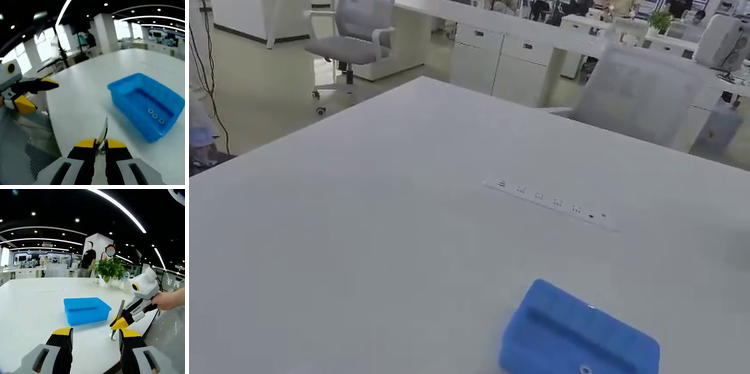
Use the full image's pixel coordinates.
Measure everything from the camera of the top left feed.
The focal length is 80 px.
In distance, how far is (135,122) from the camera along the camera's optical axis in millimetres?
144

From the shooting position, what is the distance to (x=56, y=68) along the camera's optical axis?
6.306 feet

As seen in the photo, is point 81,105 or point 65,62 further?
point 65,62

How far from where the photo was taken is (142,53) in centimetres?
63.4

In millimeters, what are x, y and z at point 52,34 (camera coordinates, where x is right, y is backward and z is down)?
(-1956, -2945, -2759)

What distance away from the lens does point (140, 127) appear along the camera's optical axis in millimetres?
131

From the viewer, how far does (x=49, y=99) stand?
33.4 cm

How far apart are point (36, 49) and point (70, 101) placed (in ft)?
13.918

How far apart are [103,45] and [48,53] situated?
2.707 meters

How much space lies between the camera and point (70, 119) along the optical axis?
0.702 feet

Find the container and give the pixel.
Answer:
(128,111)

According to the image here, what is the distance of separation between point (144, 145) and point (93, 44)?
2477 millimetres

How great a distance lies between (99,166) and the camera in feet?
0.344

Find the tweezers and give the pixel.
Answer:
[102,131]

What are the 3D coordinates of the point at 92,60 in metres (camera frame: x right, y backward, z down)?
(-0.002, -0.678, -0.271)

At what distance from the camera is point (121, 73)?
36.2cm

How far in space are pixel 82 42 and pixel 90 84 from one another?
169.3 cm

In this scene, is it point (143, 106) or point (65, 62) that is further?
point (65, 62)

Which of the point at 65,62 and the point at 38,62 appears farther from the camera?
the point at 38,62

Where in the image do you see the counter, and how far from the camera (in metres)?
(77,105), 0.253 metres
